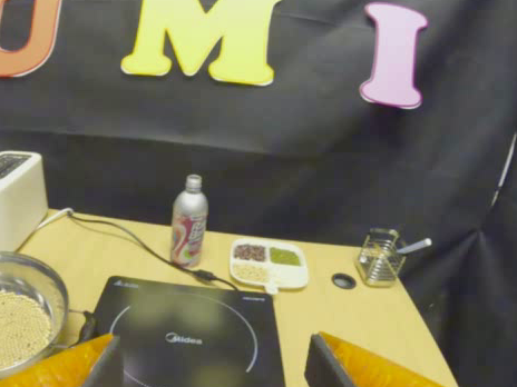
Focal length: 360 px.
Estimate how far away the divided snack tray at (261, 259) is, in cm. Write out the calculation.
True span ≈ 16.3 cm
Opposite edges: (228, 261), (307, 270)
Span in the image = √((307 − 228)² + (270 − 261)²) = 80 px
Depth = focal length × true span / span in the image = 360 × 16.3 / 80 = 73.3 cm
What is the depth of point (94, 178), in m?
0.930
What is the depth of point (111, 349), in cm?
12.9
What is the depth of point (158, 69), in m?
0.808
